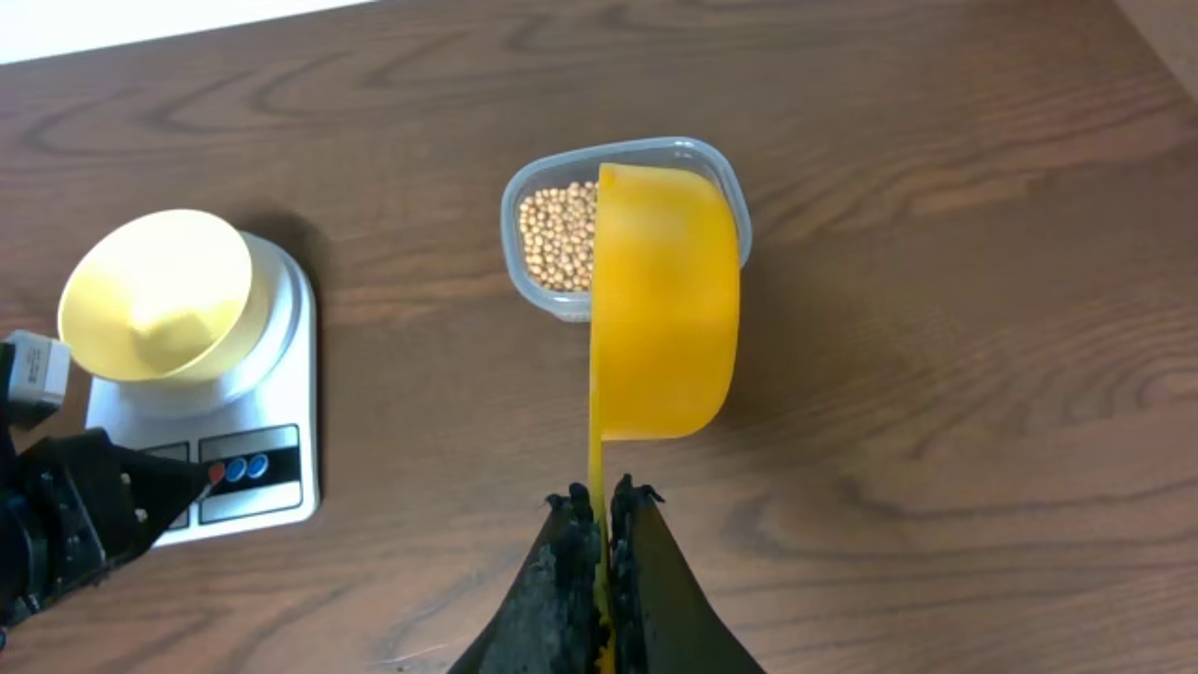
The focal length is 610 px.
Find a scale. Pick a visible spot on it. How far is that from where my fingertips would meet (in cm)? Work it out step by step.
Where the fingertips would meet: pixel (591, 556), depth ~ 9.5 cm
Scale: pixel (231, 422), depth ~ 40.4 cm
Ahead = object depth - fingertip depth = 40.4 - 9.5 = 30.9 cm
Right of the fingertips ~ -24.2 cm
Down from the fingertips ~ 2.5 cm
Distance = sqrt(ahead**2 + right**2 + down**2) = sqrt(30.9**2 + (-24.2)**2 + 2.5**2) = 39.3 cm
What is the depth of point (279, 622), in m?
0.376
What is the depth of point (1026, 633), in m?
0.362
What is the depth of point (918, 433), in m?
0.411
